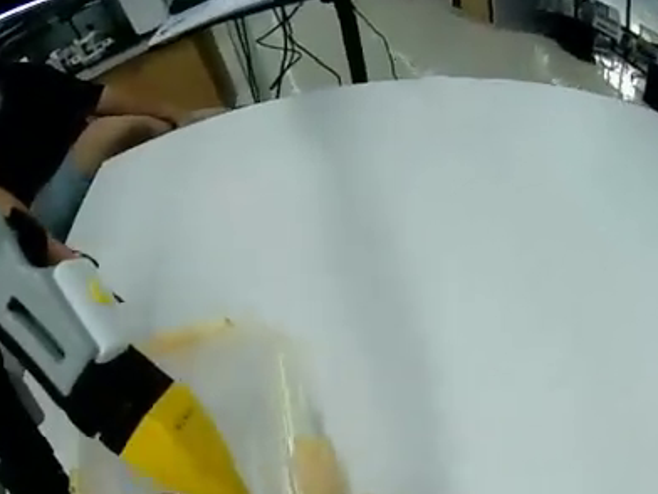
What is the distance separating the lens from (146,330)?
0.787ft

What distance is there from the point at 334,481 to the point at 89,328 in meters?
0.153

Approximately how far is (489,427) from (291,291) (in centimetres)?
16.1

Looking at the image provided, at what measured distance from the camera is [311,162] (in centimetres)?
35.2

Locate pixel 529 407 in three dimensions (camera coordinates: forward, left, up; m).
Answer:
(0.177, -0.129, -0.087)

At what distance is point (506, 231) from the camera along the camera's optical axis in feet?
0.884

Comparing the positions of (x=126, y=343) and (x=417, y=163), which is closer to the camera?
(x=126, y=343)

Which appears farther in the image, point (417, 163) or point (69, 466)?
point (417, 163)

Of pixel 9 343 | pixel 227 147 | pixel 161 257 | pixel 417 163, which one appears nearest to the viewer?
pixel 9 343

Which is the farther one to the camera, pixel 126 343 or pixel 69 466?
pixel 69 466

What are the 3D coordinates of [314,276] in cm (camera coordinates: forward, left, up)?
(25.5, 1.0, -2.1)

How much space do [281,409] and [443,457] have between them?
101 mm

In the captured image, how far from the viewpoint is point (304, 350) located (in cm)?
21.7

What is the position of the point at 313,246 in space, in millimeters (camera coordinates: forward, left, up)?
(275, 12, 1)

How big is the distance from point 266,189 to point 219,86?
182.0 cm

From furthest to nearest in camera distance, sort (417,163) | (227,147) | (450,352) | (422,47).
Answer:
(422,47), (227,147), (417,163), (450,352)

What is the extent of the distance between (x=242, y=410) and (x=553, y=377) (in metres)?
0.204

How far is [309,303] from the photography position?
0.240m

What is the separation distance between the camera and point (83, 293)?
7.9 cm

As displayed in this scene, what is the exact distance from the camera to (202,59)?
1643 mm

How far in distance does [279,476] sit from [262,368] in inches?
2.74

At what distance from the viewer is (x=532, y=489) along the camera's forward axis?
5.66 inches

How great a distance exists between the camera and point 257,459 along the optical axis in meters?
0.171
